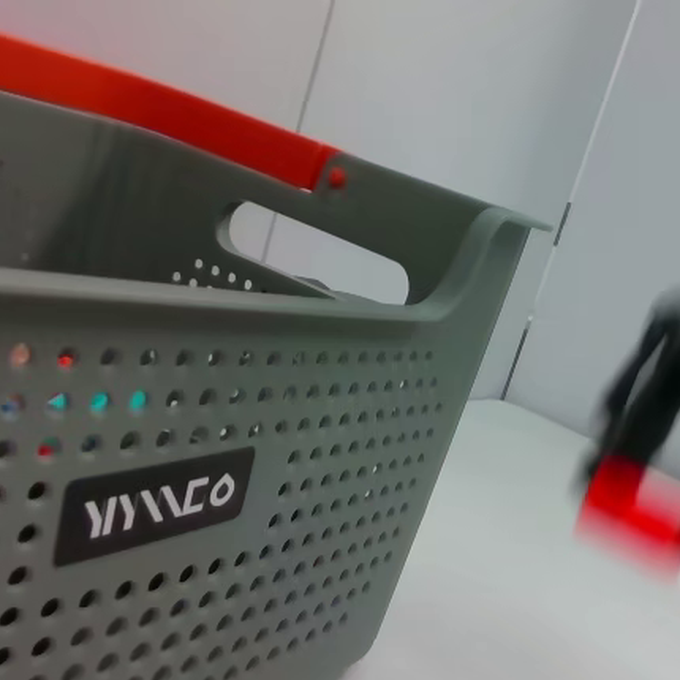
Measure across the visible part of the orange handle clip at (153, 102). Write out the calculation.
Real span ~ 2.4 cm
Endpoints: (145, 129), (160, 82)
Span in the image = sqrt((160 - 145)**2 + (129 - 82)**2) = 49 px
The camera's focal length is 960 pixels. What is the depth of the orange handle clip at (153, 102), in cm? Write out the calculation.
Distance from the camera = focal length * real span / span in the image = 960 * 2.4 / 49 = 47.0 cm
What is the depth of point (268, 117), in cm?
58.0
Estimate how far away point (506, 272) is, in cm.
35.2
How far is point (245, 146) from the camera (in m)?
0.461
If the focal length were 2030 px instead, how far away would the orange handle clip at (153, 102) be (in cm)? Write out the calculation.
Distance from the camera = focal length * real span / span in the image = 2030 * 2.4 / 49 = 99.4 cm
